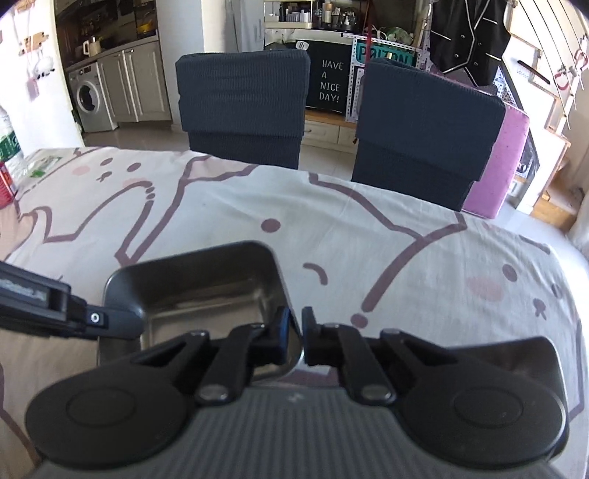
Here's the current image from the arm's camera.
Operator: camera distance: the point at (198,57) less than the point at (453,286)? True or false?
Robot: false
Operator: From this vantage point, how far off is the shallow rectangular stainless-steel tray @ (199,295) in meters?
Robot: about 0.199 meters
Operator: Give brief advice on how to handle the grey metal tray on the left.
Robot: Grip the rim firmly and keep it level
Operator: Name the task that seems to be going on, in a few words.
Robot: Handling metal trays on a table
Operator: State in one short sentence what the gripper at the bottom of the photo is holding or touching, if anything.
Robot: The gripper's jaws appear to be at the rim of the grey metal tray on the left.
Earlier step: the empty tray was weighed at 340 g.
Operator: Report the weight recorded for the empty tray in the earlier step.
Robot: 340 g
